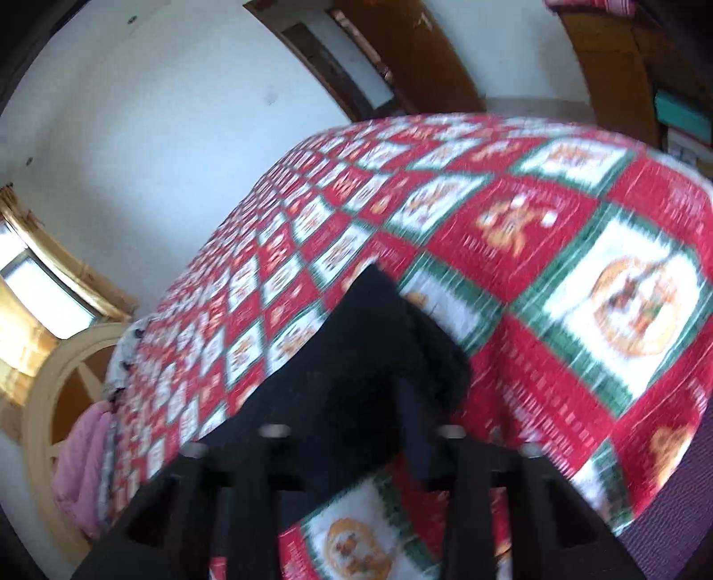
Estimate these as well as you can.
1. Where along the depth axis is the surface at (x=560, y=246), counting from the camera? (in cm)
11.2cm
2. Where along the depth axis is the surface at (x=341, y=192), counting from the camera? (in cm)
48.7cm
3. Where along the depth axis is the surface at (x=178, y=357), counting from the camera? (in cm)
59.4cm
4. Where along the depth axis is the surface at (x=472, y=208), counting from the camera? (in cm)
18.0cm
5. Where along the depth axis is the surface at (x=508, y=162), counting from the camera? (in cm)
18.7cm
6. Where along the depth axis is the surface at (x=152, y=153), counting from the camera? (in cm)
152.5cm
